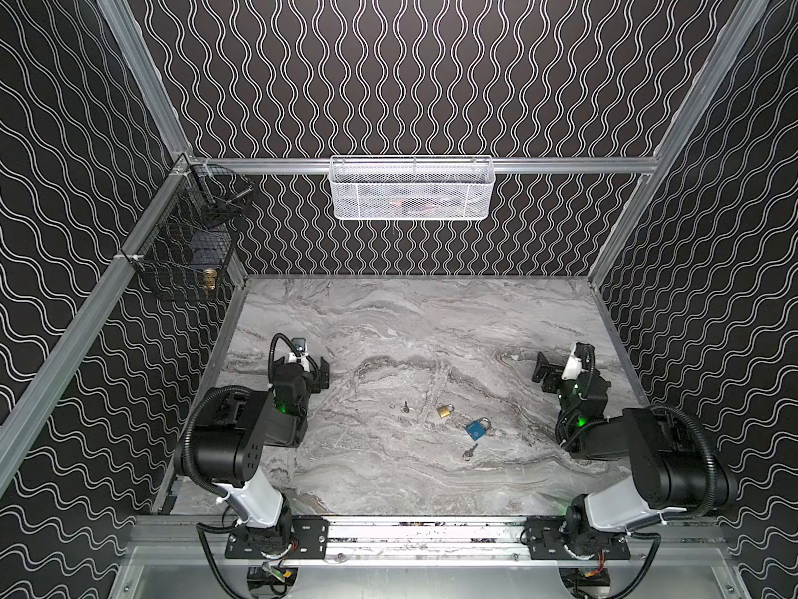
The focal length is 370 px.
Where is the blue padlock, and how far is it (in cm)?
(478, 429), 89.9 cm
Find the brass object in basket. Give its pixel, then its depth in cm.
(209, 273), 82.6 cm
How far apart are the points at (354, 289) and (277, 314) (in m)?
0.251
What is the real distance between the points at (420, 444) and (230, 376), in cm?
53.4
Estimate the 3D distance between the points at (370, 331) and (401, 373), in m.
0.166
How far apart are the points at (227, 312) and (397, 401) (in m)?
0.639
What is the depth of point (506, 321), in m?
1.114
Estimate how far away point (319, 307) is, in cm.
114.6
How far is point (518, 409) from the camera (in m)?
0.938
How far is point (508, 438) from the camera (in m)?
0.894
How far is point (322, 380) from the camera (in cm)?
90.9
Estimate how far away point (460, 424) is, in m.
0.915
